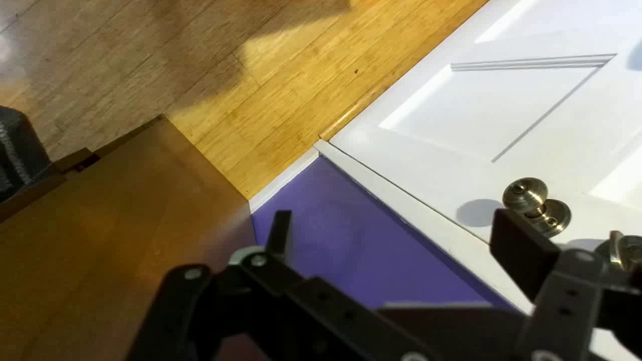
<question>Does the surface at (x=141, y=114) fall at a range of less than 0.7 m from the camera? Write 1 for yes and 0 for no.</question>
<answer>0</answer>
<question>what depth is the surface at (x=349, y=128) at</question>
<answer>126.0 cm</answer>
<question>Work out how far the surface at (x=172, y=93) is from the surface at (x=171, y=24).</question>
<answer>20.0 cm</answer>
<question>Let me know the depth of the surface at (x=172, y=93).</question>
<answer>113.9 cm</answer>
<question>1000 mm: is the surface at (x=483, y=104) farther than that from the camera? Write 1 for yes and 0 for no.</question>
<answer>0</answer>
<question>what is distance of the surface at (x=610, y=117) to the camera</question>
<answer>53.7 cm</answer>
